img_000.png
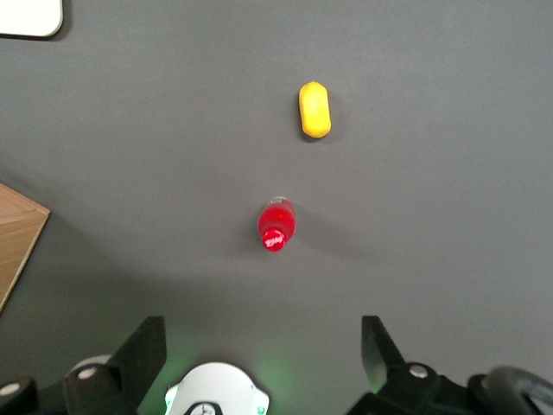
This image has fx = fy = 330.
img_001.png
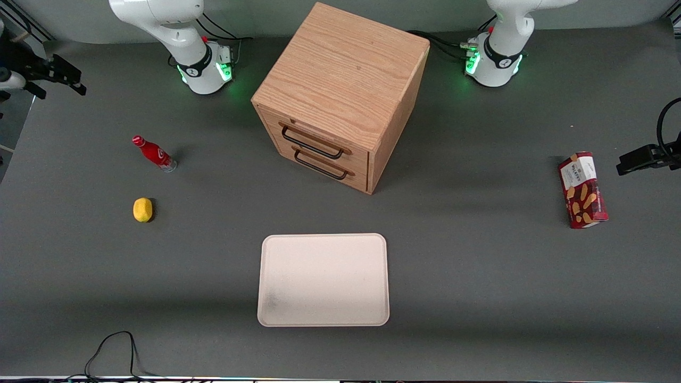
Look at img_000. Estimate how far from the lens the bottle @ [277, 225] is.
That's 39.6 cm.
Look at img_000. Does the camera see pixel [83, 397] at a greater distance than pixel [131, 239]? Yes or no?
no
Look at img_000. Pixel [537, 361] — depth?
Approximately 61.0 cm.
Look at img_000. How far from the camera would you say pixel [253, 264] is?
Depth: 58.0 cm.
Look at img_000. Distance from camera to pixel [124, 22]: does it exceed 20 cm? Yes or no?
yes
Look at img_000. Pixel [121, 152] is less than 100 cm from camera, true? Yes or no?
yes
